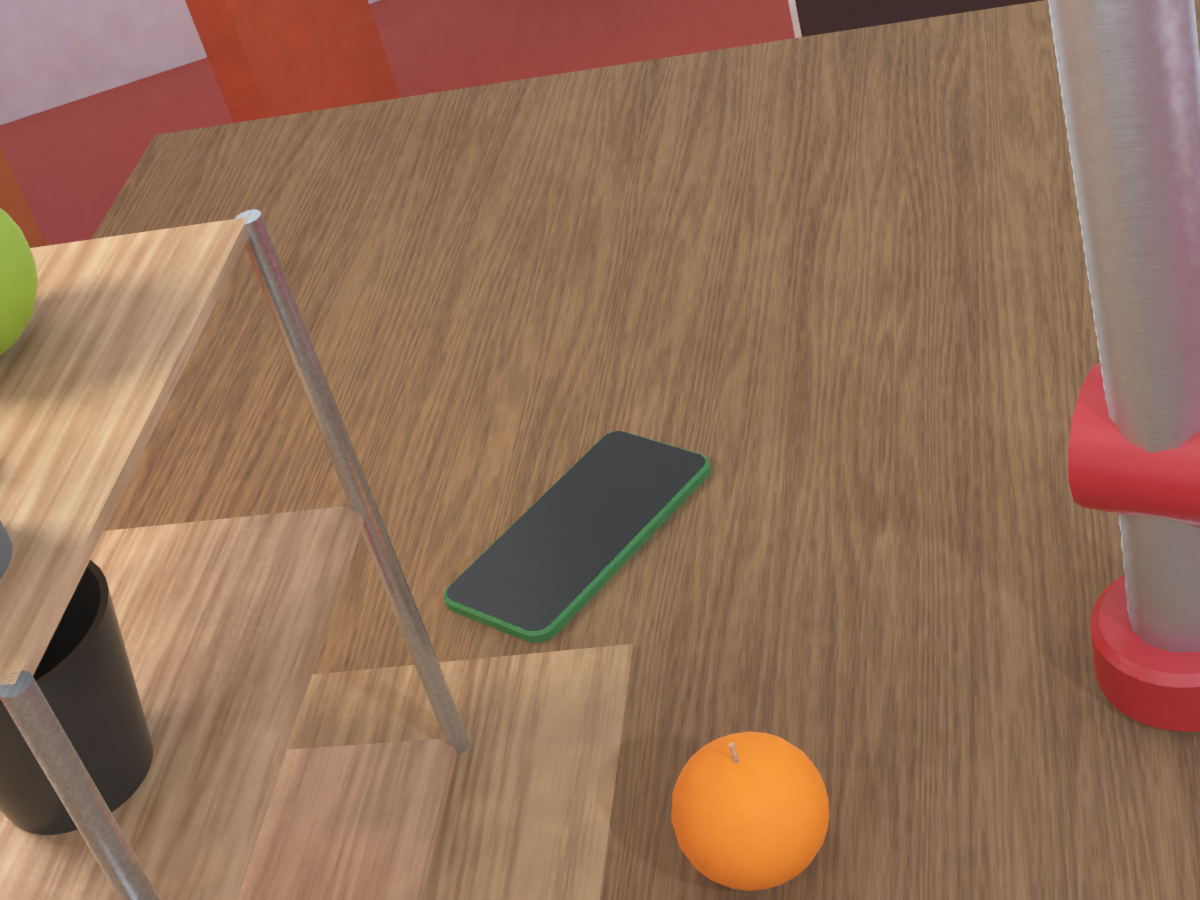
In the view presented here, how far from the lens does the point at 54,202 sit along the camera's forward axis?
10.448 ft

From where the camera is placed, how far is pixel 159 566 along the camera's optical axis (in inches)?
33.00

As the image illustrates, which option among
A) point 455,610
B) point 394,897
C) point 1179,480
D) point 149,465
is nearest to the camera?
point 1179,480

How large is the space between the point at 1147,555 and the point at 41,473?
0.443 metres

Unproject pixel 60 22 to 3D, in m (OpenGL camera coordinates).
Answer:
(-0.952, 0.754, -3.413)

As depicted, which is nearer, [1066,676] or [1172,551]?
[1172,551]

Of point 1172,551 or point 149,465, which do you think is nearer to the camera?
point 1172,551

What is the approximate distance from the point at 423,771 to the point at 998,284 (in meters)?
0.456

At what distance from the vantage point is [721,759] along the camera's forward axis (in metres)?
0.803

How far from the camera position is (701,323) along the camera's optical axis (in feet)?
3.837

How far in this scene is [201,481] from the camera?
1.162m

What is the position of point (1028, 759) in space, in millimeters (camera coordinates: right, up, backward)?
(187, -135, -844)

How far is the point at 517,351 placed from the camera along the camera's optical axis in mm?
1193

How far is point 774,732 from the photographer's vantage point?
89.2 cm

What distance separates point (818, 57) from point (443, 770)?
2.288 ft

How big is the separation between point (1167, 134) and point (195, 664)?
424 mm

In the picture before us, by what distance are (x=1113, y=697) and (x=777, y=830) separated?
0.171 metres

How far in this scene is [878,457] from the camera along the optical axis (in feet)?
3.381

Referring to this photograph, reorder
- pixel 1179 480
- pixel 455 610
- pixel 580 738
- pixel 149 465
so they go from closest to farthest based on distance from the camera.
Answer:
pixel 1179 480 < pixel 580 738 < pixel 455 610 < pixel 149 465

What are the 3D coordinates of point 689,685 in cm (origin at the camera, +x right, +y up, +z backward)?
(4.3, -11.3, -92.9)

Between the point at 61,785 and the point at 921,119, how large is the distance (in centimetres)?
87.7

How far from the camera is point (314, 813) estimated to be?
909 millimetres
